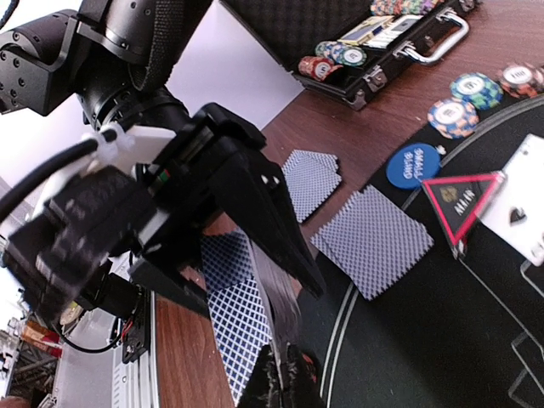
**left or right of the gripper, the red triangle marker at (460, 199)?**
right

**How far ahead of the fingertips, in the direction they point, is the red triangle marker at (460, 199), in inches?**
3.6 in

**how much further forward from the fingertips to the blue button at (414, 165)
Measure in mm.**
152 mm

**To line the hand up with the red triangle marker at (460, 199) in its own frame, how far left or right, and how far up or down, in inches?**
right by 4.8 in and up by 0.8 in

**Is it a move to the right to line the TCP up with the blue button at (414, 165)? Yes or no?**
yes

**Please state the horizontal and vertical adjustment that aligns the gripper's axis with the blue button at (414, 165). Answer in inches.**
right by 4.4 in and up by 1.0 in

